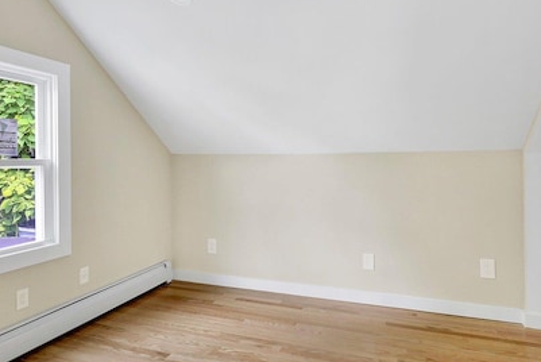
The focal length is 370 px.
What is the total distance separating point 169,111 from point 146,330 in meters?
1.66

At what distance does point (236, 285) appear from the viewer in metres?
3.46

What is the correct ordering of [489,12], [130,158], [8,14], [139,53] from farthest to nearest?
[130,158], [139,53], [8,14], [489,12]

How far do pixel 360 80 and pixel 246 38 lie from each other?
77 centimetres

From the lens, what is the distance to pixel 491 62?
206 centimetres

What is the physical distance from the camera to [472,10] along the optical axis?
5.99 ft

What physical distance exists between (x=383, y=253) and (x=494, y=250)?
0.77 metres

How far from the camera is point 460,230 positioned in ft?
8.93

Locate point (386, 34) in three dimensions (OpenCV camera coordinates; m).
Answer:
(0.65, -0.82, 2.02)

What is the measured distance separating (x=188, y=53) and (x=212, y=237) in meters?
1.74

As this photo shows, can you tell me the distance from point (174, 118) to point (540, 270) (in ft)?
9.65

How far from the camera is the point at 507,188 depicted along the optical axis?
8.51 ft

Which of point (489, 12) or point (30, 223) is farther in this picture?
point (30, 223)

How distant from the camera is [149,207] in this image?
3.39m

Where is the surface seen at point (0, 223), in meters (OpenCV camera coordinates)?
(-1.62, 0.25, 2.29)

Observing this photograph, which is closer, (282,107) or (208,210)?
(282,107)

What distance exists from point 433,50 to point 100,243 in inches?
105

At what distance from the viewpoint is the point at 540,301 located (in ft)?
8.23

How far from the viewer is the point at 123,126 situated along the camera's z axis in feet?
10.0

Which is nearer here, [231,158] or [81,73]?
[81,73]

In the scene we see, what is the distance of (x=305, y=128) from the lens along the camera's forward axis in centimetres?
285

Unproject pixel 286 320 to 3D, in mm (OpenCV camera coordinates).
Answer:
(120, 1009, 2750)

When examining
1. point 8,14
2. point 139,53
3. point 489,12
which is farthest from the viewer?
point 139,53
